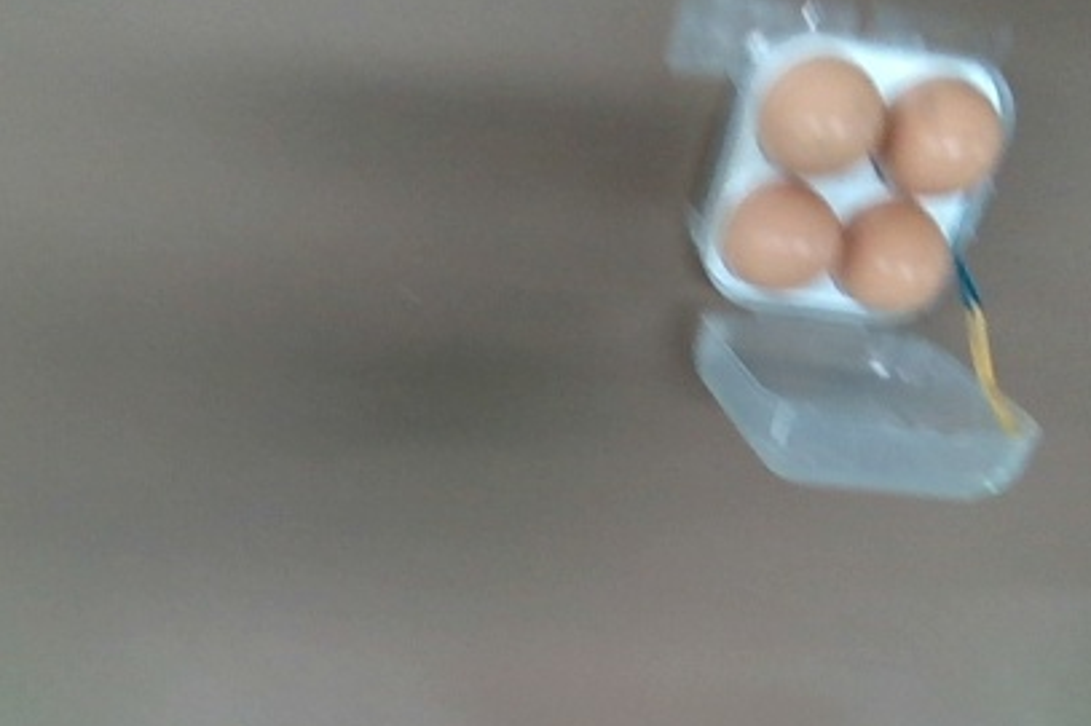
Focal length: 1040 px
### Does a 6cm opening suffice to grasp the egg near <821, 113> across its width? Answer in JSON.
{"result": true}

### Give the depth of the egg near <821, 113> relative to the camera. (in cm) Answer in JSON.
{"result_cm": 35.3}

